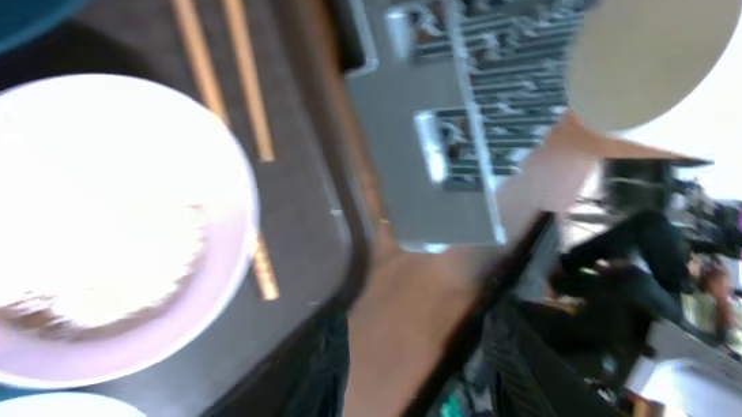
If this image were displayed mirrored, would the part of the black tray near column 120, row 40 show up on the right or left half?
right
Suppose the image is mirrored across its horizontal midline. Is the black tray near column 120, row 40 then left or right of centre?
left
